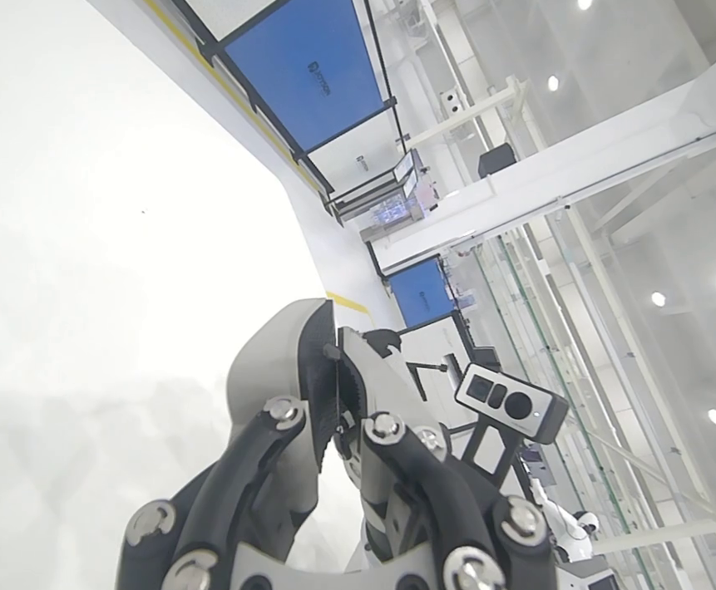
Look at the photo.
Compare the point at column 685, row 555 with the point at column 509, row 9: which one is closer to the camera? the point at column 685, row 555
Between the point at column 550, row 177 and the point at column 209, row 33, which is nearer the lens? the point at column 209, row 33
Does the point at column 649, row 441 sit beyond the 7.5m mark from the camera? no
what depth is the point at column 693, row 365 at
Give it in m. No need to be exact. about 4.2m
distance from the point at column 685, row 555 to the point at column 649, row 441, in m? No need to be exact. about 1.3m
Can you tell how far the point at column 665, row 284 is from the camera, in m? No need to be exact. about 4.3m
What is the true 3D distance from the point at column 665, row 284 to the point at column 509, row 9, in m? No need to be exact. about 3.8m
